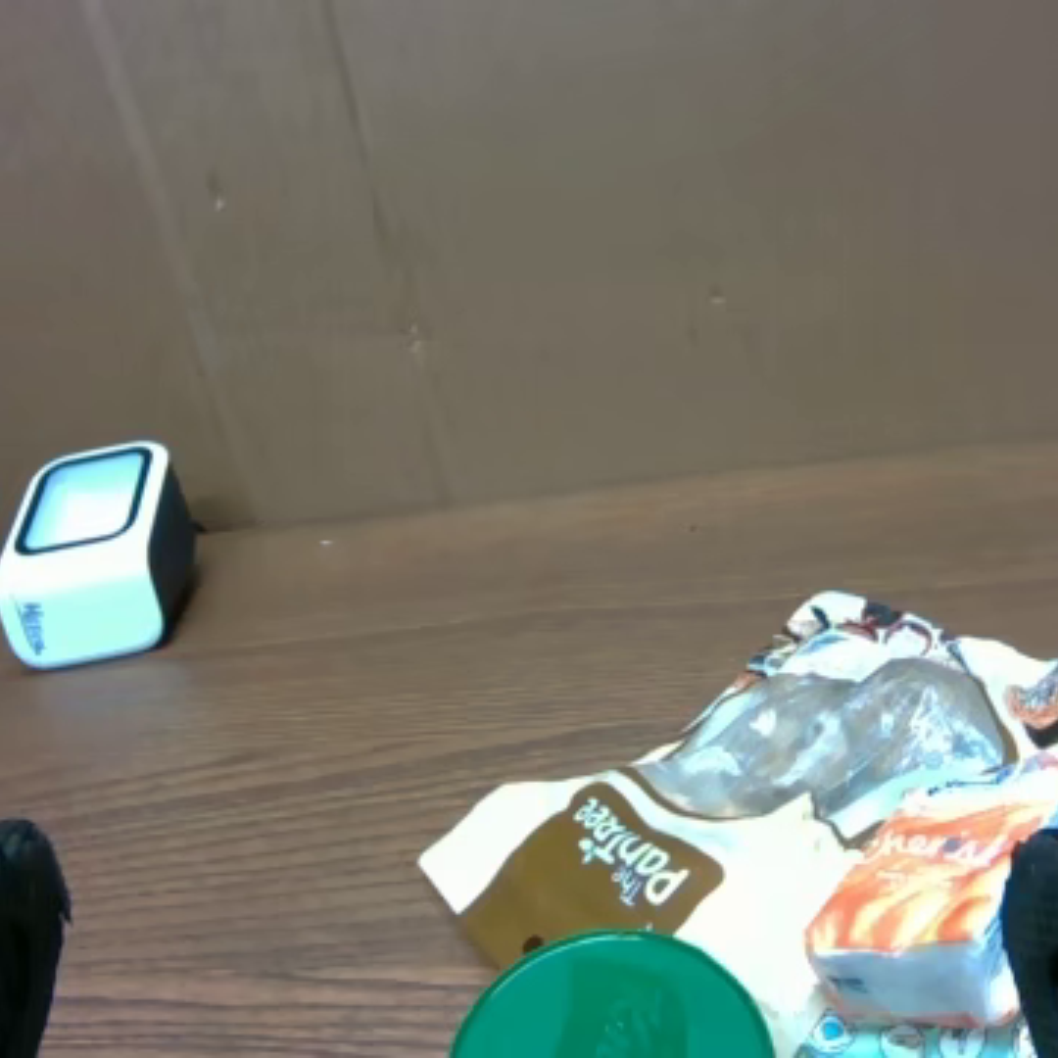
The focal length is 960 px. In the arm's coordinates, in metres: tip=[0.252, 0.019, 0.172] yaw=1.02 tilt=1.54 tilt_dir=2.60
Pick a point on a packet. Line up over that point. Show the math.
Packet: at (695, 847)
Where the gripper would land: below the image
Offset right in the image ≈ 0.017 m
Offset up in the image ≈ 0.148 m
Image right, in the arm's axes = (cos(yaw), sin(yaw)) = (cos(1.02), sin(1.02)) = (0.523, 0.852)
Image up, in the arm's axes = (-sin(yaw), cos(yaw)) = (-0.852, 0.523)
Move = offset right × image right + offset up × image up = 0.017 × (0.523, 0.852) + 0.148 × (-0.852, 0.523) = (-0.117, 0.092) m
Target = tip + move = (0.252, 0.019) + (-0.117, 0.092) = (0.135, 0.111) m
Length of the move = √((-0.117)² + 0.092²) = 0.149 m
Lined up already (within 0.02 m)? 0.149 ≥ 0.02, so no
